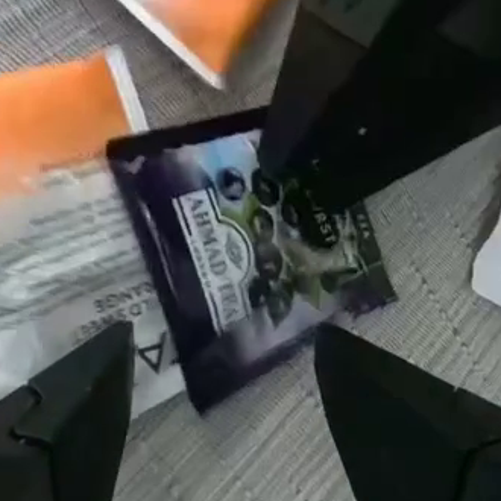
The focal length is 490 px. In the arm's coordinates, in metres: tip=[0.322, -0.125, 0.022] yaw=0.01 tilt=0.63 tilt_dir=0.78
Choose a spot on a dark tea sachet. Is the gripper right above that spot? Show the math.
Dark tea sachet: at (266, 260)
Going straight down, the gripper lands at: (198, 343)
Error right in the image ≈ 0.019 m
Error up in the image ≈ 0.022 m
Image right, in the arm's axes = (cos(yaw), sin(yaw)) = (cos(0.01), sin(0.01)) = (1.000, 0.010)
Image up, in the arm's axes = (-sin(yaw), cos(yaw)) = (-0.010, 1.000)
Move = error right × image right + error up × image up = 0.019 × (1.000, 0.010) + 0.022 × (-0.010, 1.000) = (0.019, 0.022) m
Target = tip + move = (0.322, -0.125) + (0.019, 0.022) = (0.341, -0.103) m
Distance to move = √(0.019² + 0.022²) = 0.029 m
Lined up (within 0.02 m)? 0.029 ≥ 0.02, so no
